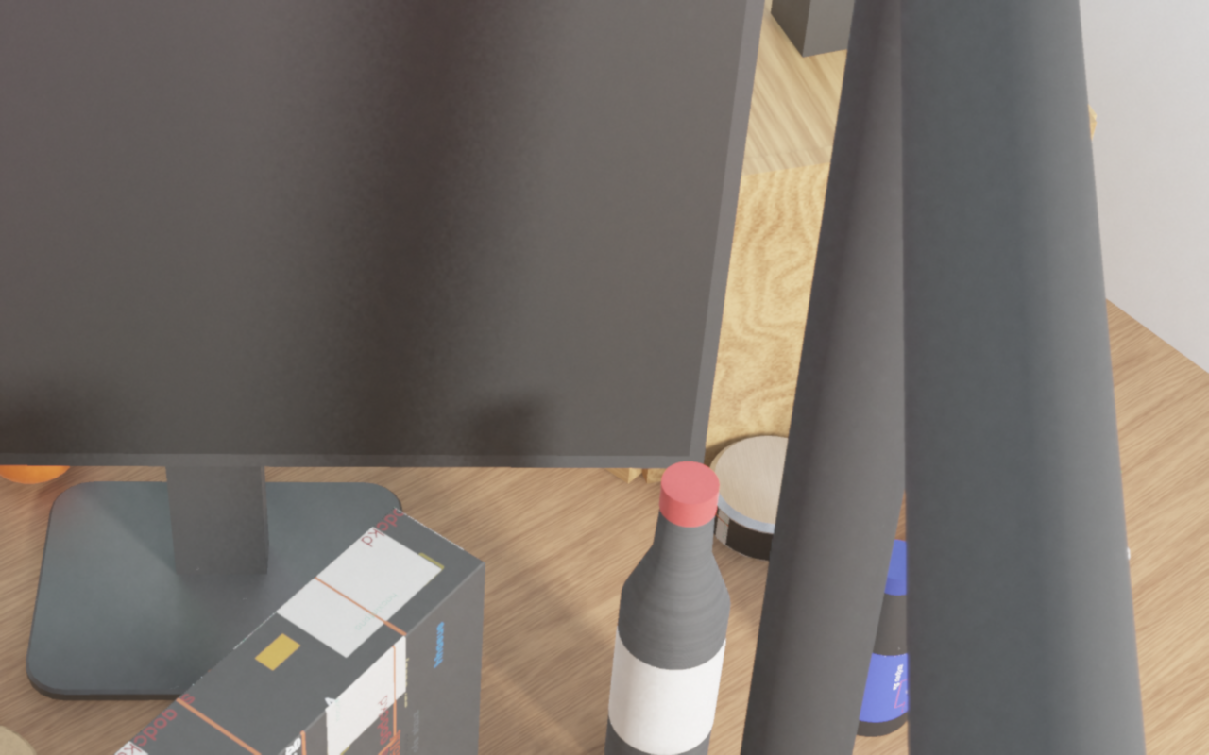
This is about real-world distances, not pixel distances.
The straight-line distance between the spot at pixel 746,489 and the spot at pixel 541,257 is 0.29 m.
The monitor located at 340,279 is more remote from the camera than the spot at pixel 1102,329 by 0.64 m.
The estimated distance from the monitor located at 340,279 to the bottle located at 671,628 is 0.26 m.
The bottle located at 671,628 appears at a camera distance of 1.22 m.
